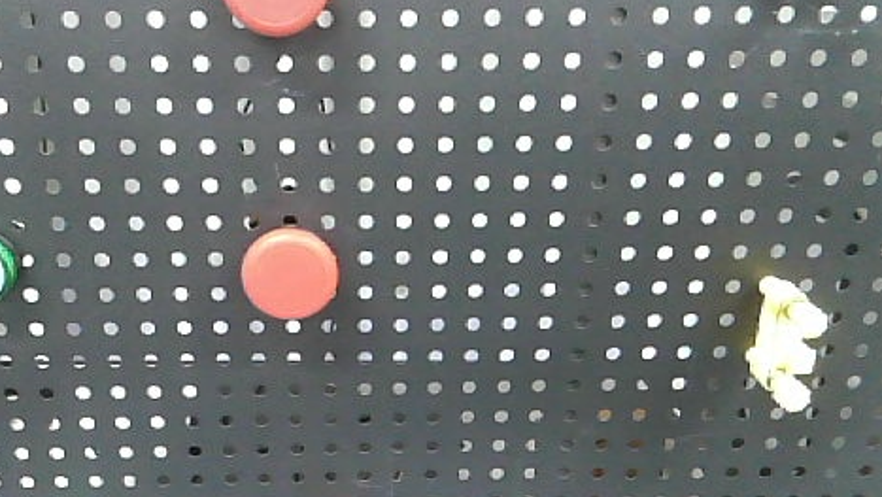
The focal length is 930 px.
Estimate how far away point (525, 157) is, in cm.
37.3
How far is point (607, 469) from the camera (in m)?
0.44
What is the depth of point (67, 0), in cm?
34.7
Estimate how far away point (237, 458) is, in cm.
43.3
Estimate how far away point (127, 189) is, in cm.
37.7
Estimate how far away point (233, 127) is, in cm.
36.7
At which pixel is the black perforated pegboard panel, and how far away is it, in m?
(182, 358), 0.410 m
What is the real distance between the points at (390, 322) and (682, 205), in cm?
13.1
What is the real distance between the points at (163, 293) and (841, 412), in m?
0.31
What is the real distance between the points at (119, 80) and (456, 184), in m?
0.14
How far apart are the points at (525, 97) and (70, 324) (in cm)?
21.0
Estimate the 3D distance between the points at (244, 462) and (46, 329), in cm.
10.7
